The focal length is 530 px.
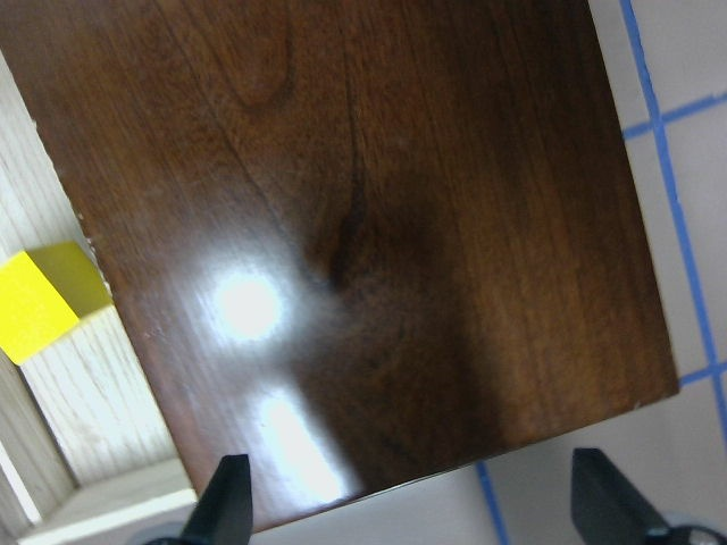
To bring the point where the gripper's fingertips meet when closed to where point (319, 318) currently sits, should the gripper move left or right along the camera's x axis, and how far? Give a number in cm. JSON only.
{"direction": "left", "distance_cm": 3.5}

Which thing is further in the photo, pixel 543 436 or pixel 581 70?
pixel 543 436

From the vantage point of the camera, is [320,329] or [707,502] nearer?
[320,329]

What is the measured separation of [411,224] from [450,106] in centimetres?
5.7

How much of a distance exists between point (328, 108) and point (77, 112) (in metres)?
0.112

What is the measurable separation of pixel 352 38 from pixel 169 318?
156 millimetres

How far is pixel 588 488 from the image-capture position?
134 mm

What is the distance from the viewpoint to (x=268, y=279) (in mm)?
253

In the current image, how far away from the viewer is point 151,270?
0.817 feet

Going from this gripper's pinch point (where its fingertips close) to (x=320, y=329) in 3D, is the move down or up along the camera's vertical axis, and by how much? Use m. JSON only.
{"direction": "up", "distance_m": 0.030}

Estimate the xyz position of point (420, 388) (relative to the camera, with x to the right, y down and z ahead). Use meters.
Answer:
(0.028, 0.058, 0.268)

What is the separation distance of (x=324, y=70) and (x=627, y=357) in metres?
0.208

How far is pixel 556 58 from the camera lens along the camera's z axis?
0.244m

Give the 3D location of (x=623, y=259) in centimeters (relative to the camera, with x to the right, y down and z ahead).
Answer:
(12.8, -0.8, 26.3)

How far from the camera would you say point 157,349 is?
0.838 ft

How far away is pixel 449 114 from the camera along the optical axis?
9.66 inches

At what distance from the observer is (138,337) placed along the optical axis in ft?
0.834

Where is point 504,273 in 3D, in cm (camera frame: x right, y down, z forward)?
(6.8, -0.1, 26.0)

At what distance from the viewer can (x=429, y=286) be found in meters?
0.259

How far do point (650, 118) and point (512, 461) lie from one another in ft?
1.113

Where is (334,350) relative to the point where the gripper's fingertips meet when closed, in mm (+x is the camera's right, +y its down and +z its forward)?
(-28, -20, 101)

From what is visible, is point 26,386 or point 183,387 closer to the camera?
point 183,387

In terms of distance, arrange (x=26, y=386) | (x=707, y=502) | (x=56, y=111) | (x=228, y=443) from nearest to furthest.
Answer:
(x=56, y=111), (x=228, y=443), (x=26, y=386), (x=707, y=502)

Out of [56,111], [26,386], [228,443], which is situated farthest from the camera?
[26,386]

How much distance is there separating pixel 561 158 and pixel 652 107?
280 mm

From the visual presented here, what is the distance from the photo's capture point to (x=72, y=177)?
0.239 metres

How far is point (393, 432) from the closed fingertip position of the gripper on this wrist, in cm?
11.2
